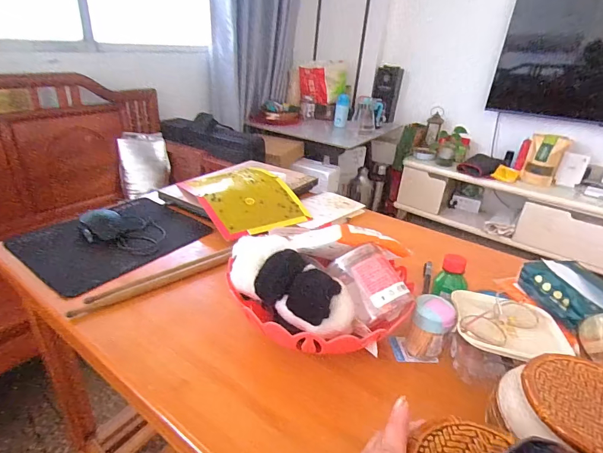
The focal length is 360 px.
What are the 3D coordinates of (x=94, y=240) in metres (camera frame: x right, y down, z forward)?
(-0.373, 0.025, 0.622)

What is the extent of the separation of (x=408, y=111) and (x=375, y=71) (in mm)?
352

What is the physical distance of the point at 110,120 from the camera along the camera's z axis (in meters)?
1.524

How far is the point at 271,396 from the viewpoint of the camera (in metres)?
0.418

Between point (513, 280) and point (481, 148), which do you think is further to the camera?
point (481, 148)

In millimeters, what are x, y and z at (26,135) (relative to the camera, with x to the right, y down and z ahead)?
(-1033, -339, 1285)

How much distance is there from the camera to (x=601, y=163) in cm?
203.0

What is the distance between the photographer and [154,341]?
0.468m

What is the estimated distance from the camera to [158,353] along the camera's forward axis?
17.77 inches

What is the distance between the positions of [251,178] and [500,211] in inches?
72.07

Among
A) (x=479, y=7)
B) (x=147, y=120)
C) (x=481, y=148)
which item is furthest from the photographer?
(x=481, y=148)

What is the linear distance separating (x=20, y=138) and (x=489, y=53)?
240.5 cm

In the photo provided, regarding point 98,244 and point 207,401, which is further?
point 98,244

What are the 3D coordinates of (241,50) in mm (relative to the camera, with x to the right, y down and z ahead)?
(-333, -967, 1964)

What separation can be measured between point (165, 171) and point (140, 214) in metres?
1.023

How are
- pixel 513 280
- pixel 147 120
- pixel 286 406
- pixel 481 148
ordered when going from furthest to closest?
pixel 481 148 > pixel 147 120 > pixel 513 280 > pixel 286 406

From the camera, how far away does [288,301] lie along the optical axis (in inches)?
16.37

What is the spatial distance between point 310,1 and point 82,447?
247.7 centimetres

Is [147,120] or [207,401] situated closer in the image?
[207,401]

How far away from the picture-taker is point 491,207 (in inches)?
86.29

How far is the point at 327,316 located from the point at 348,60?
2.413m

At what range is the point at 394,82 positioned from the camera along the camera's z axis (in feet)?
7.797

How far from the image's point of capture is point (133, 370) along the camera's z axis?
41.6 cm
